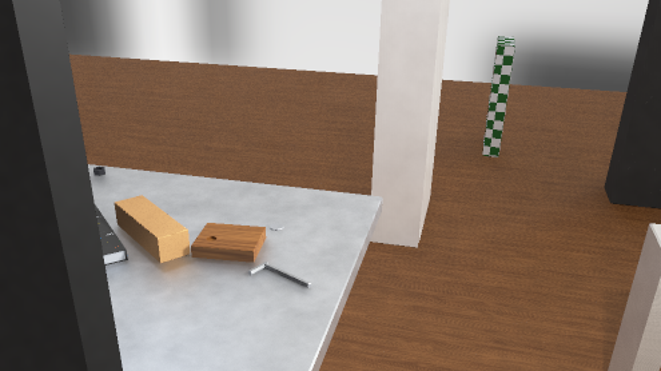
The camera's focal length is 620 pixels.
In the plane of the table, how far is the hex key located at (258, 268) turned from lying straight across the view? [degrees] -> 39 degrees
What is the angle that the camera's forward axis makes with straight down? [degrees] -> 67 degrees
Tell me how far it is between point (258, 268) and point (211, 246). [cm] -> 7.8 cm
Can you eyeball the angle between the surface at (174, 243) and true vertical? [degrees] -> 0 degrees
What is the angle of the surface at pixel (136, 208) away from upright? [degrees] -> 89 degrees
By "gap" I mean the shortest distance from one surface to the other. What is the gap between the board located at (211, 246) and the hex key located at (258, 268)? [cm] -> 1.6 cm
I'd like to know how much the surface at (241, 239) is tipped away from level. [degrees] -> 0 degrees
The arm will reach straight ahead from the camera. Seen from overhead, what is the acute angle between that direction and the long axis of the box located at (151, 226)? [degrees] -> 40 degrees
